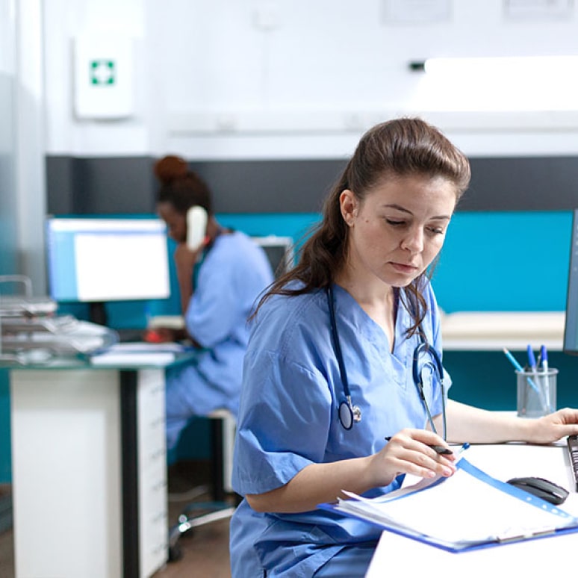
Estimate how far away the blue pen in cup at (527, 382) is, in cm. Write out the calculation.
Edge pixels: (527, 345), (543, 416)
Physical span: about 14.8 cm
Span in the image = sqrt((543 - 527)^2 + (416 - 345)^2) = 73 px
Focal length: about 840 px
Distance = focal length * physical span / span in the image = 840 * 14.8 / 73 = 170.3 cm
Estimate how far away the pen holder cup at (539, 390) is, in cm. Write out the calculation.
Edge pixels: (537, 368), (537, 417)
Physical span: about 10.0 cm
Span in the image = 417 - 368 = 49 px
Distance = focal length * physical span / span in the image = 840 * 10.0 / 49 = 171.4 cm
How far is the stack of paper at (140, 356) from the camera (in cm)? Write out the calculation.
Edge pixels: (94, 354), (189, 354)
Physical span: about 29.6 cm
Span in the image = 189 - 94 = 95 px
Distance = focal length * physical span / span in the image = 840 * 29.6 / 95 = 261.7 cm
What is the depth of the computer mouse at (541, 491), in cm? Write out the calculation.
Edge pixels: (514, 478), (565, 501)
Physical span: about 7.6 cm
Span in the image = sqrt((565 - 514)^2 + (501 - 478)^2) = 56 px
Distance = focal length * physical span / span in the image = 840 * 7.6 / 56 = 114.0 cm
